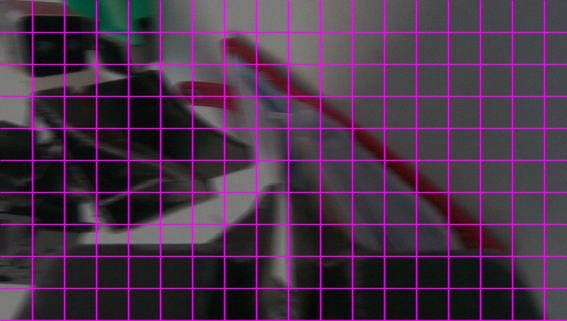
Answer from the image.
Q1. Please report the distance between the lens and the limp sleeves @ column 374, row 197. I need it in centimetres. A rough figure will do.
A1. 9 cm

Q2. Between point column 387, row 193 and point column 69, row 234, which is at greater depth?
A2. Point column 69, row 234

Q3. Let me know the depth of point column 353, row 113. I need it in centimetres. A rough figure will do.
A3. 10 cm

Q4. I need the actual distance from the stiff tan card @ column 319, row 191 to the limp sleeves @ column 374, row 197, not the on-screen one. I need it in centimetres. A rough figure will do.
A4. 3 cm

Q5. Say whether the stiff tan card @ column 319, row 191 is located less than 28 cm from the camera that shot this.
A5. Yes

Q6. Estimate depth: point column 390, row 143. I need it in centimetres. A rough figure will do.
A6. 9 cm

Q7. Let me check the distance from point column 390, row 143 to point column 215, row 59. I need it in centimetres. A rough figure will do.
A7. 16 cm

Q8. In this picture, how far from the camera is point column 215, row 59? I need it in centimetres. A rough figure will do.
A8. 20 cm

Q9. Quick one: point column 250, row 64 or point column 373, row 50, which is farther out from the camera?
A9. Point column 250, row 64

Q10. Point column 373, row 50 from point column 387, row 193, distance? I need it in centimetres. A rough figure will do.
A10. 4 cm

